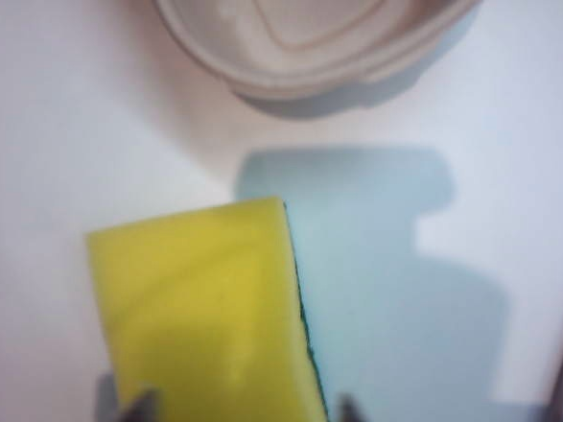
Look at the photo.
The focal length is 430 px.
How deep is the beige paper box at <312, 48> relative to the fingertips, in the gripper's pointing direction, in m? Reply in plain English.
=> In the pointing direction, the distance still to close between the jaws and the beige paper box at <312, 48> is 0.117 m.
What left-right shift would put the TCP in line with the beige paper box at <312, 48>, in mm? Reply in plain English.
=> To be in line with the beige paper box at <312, 48>, the fingertips should slide 16 mm to the right.
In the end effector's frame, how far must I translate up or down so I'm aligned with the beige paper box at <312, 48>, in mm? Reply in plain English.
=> The gripper's vertical error to the beige paper box at <312, 48>, expressed in its own frame, is 53 mm up.
